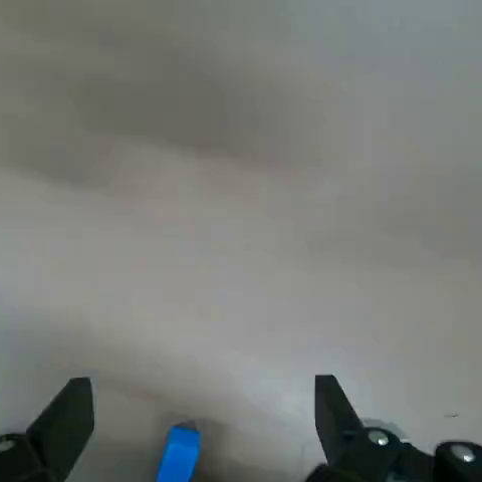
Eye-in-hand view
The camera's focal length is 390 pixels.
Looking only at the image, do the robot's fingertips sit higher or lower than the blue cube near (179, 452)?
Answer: Higher.
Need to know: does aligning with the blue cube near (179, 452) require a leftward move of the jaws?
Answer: Yes.
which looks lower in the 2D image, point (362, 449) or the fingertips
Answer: Point (362, 449).
